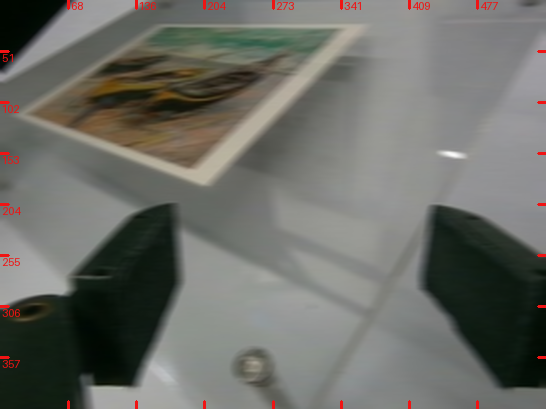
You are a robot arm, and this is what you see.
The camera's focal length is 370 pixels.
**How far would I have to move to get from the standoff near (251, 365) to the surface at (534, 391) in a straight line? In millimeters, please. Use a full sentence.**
The straight-line distance between the standoff near (251, 365) and the surface at (534, 391) is 71 millimetres.

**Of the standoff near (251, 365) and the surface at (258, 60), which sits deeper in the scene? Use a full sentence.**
Of the standoff near (251, 365) and the surface at (258, 60), the more remote from the camera is the surface at (258, 60).

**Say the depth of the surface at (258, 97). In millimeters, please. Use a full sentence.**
The surface at (258, 97) has a depth from the camera of 164 millimetres.

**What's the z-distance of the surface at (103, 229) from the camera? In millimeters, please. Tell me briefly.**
The surface at (103, 229) is at a depth of 226 millimetres.

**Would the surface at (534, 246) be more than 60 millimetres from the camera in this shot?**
Yes.

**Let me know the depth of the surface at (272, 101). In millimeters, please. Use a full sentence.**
The distance from the camera to the surface at (272, 101) is 159 millimetres.

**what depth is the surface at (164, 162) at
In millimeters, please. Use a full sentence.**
Relative to the camera, the surface at (164, 162) sits at a depth of 141 millimetres.

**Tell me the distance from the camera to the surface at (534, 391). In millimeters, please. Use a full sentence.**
In this image, the depth of the surface at (534, 391) is roughly 91 millimetres.

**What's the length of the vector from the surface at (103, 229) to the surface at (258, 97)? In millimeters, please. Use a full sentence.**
In the real scene, the surface at (103, 229) and the surface at (258, 97) are separated by 131 millimetres, point to point.

